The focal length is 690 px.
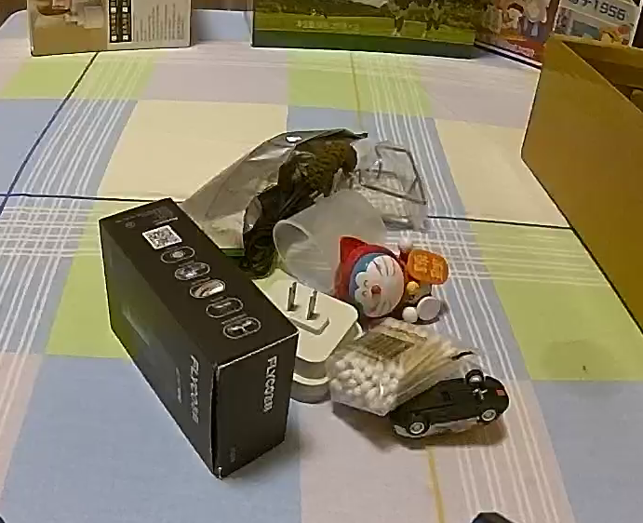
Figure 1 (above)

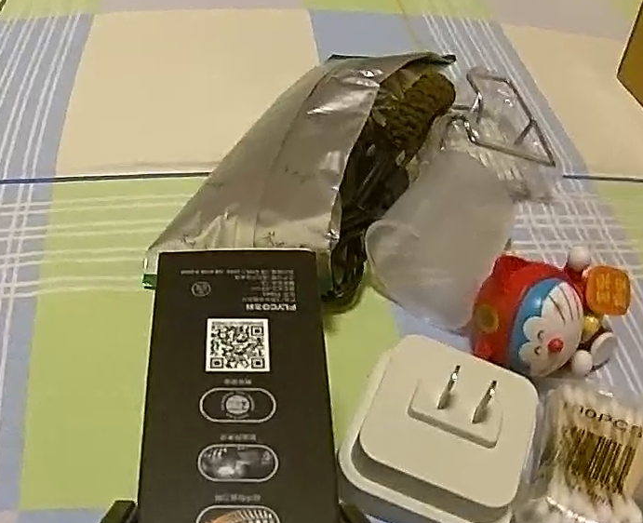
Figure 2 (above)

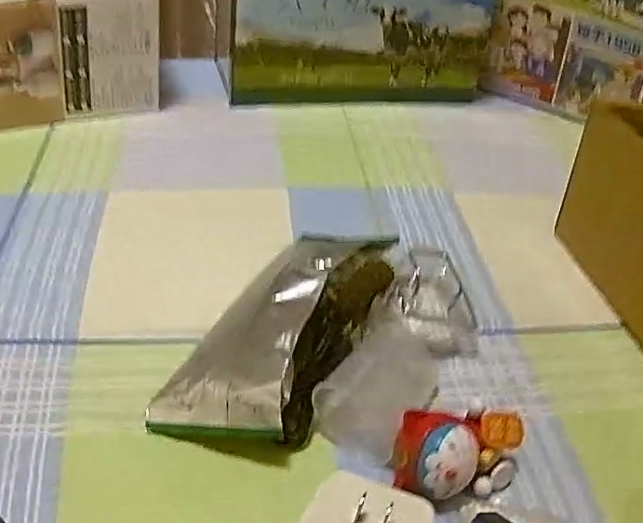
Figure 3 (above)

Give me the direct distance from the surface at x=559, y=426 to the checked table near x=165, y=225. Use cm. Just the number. 31.2
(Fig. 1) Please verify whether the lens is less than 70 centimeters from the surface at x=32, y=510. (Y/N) Y.
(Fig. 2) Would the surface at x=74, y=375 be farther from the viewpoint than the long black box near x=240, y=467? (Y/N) Y.
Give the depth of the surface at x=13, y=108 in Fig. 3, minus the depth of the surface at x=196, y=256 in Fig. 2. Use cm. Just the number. 41.1
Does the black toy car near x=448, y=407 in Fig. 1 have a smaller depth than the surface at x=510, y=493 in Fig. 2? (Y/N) N.
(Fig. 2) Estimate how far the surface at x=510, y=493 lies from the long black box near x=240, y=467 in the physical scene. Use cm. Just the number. 10.5
